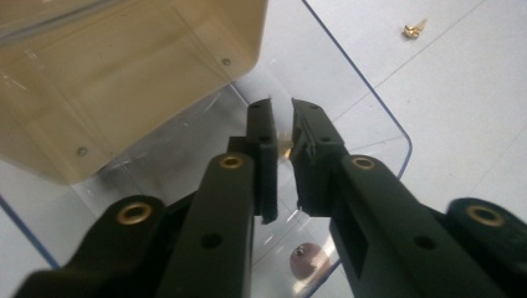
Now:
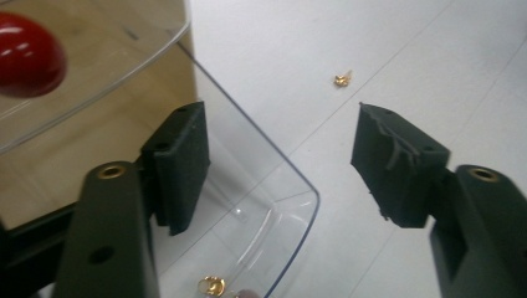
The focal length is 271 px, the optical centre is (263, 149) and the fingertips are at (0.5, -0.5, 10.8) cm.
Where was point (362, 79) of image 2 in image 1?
[435, 31]
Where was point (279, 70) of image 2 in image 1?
[341, 13]
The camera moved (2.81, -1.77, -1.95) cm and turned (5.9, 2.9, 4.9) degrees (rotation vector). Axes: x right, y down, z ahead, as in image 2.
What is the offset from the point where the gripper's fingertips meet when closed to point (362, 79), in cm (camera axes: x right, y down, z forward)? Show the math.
Same point in image 1: (435, 31)
Lens distortion: small
Corrected for the turn = (435, 31) rotated by (-5.9, -2.9, -4.9) degrees = (401, 53)
Disparity in x = 401 - 362 = 39 px
Pixels from centre = 401 - 263 = 138 px
Depth = (focal length · move right - pixels from centre · move ahead) / disparity = (271 · 2.81 - 138 · (-1.95)) / 39 = (761.51 - (-269.1)) / 39 = 1030.61 / 39 = 26.4 cm
Right of the camera = (x - centre x) · depth / focal length = (362 - 263) · 26.4 / 271 = 9.6 cm
Down from the camera = (y - centre y) · depth / focal length = (79 - 149) · 26.4 / 271 = -6.8 cm
Offset = (right, down, depth) - fingertips = (9.6, -6.8, 26.4) - (0.5, -0.5, 10.8) = (9.1, -6.3, 15.6) cm
Would the fingertips close on that exact spot? no
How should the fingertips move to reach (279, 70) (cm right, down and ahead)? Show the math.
Same point in image 1: (341, 13)
Lens distortion: small
Corrected for the turn = (341, 13) rotated by (-5.9, -2.9, -4.9) degrees = (313, 43)
Disparity in x = 313 - 279 = 34 px
Pixels from centre = 313 - 263 = 50 px
Depth = (focal length · move right - pixels from centre · move ahead) / disparity = (271 · 2.81 - 50 · (-1.95)) / 34 = (761.51 - (-97.5)) / 34 = 859.01 / 34 = 25.3 cm
Right of the camera = (x - centre x) · depth / focal length = (279 - 263) · 25.3 / 271 = 1.5 cm
Down from the camera = (y - centre y) · depth / focal length = (70 - 149) · 25.3 / 271 = -7.4 cm
Offset = (right, down, depth) - fingertips = (1.5, -7.4, 25.3) - (0.5, -0.5, 10.8) = (1.0, -6.9, 14.5) cm
Would the fingertips close on that exact spot? no
